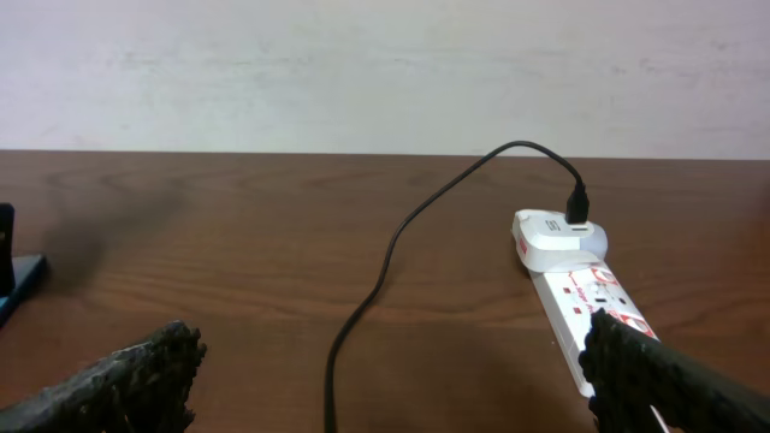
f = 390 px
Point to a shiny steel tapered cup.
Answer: I can't spot any shiny steel tapered cup.
